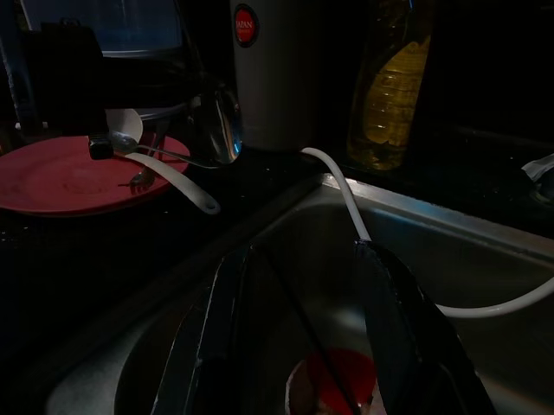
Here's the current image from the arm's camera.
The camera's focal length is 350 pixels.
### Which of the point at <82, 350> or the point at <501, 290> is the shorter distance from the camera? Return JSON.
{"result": "point at <82, 350>"}

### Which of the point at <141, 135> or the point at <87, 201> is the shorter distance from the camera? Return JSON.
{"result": "point at <87, 201>"}

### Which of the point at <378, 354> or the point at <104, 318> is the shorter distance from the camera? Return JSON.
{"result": "point at <378, 354>"}

